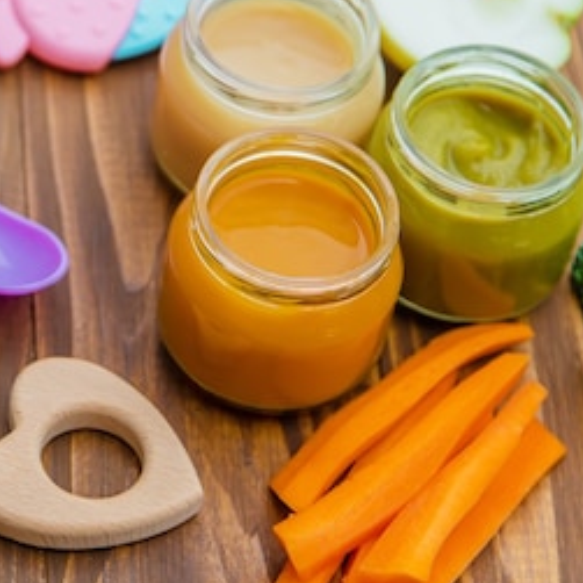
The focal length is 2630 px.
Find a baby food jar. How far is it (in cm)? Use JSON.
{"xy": [282, 270], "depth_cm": 67.9}
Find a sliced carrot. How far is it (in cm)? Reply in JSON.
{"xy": [386, 407], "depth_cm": 68.9}
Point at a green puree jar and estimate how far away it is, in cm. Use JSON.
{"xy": [484, 180], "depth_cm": 69.9}
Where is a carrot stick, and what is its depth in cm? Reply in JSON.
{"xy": [393, 472], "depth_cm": 67.5}
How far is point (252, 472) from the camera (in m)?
0.688
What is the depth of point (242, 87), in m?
0.699
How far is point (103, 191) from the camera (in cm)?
74.0
